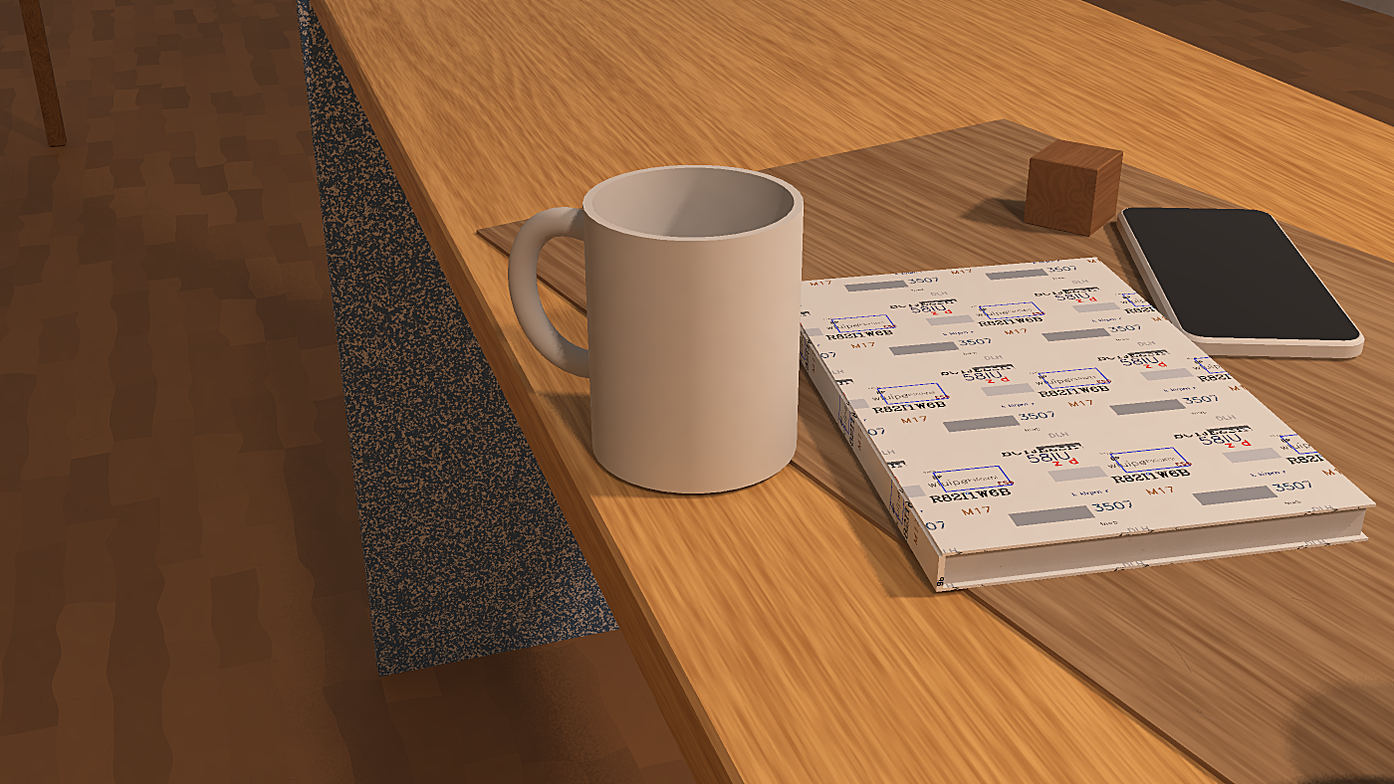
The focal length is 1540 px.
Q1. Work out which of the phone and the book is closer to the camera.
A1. The book.

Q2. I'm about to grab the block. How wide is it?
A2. 4 cm.

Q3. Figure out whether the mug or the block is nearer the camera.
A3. The mug.

